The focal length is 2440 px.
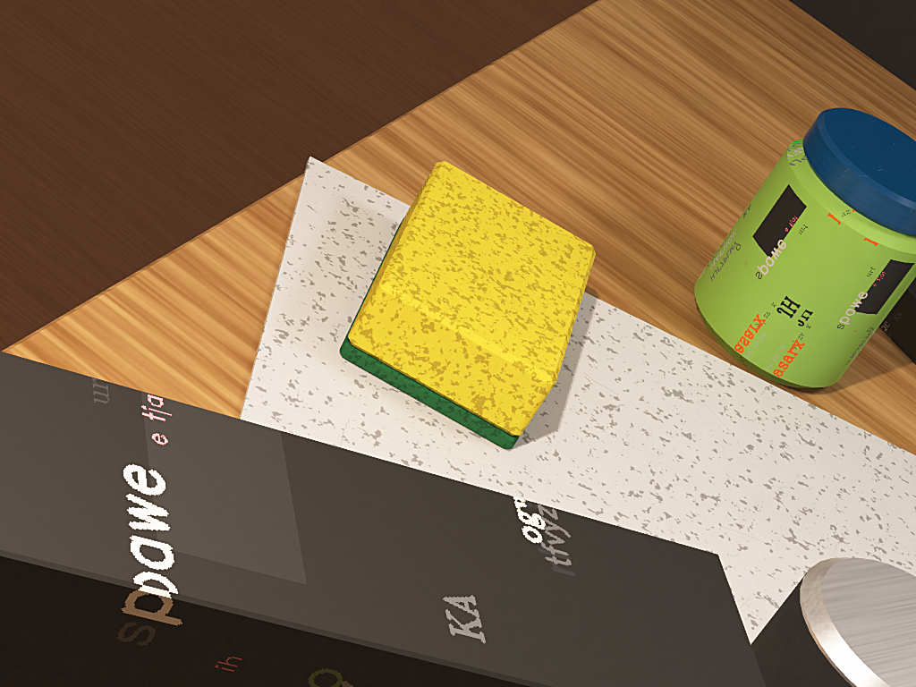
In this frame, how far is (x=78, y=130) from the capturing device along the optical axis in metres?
2.261

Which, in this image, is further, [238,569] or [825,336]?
[825,336]

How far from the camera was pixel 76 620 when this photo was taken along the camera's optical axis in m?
0.477

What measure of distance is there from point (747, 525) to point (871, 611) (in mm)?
248

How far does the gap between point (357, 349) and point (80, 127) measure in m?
1.458

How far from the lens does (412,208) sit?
912 millimetres

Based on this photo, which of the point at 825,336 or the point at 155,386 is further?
the point at 825,336

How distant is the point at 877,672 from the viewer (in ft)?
2.087

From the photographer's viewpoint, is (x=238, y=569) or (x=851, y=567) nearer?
(x=238, y=569)

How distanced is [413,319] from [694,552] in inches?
11.05

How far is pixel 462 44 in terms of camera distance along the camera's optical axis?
2.809 meters

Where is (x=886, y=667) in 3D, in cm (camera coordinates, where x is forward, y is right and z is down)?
(64.0, 11.2, 8.5)

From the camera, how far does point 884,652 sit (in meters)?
0.645

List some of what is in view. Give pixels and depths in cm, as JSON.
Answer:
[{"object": "sponge", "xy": [472, 306], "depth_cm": 86.0}]

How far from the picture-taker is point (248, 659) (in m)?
0.492

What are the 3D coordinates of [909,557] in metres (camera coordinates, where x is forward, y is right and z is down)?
(0.946, 0.175, 0.083)

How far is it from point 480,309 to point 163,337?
115 millimetres

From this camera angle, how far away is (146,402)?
0.521 meters
